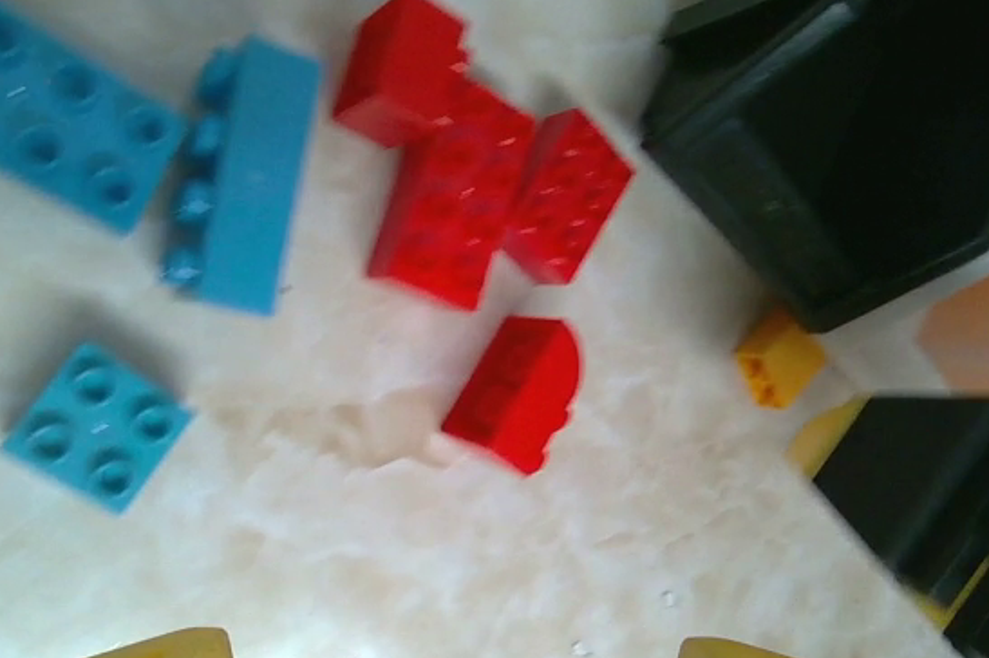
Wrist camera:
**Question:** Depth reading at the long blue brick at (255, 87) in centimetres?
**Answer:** 16.5

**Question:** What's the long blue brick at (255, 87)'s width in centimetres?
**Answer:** 2.9

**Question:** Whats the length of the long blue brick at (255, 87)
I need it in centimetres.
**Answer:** 6.2

